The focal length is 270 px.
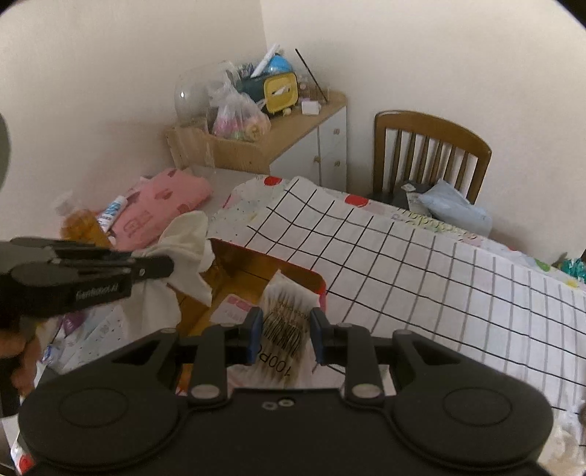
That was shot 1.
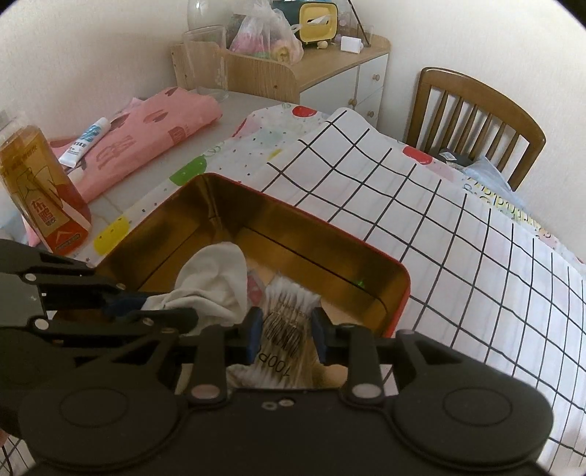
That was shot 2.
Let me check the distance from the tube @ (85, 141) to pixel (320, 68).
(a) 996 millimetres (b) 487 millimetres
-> b
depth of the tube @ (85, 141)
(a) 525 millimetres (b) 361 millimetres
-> b
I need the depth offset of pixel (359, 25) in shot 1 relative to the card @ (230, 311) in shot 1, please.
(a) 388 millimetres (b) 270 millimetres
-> a
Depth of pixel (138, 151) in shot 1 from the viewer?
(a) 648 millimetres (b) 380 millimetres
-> a
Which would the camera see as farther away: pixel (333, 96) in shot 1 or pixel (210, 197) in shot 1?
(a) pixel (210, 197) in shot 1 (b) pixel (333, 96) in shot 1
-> b
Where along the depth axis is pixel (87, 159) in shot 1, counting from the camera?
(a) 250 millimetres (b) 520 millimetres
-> b
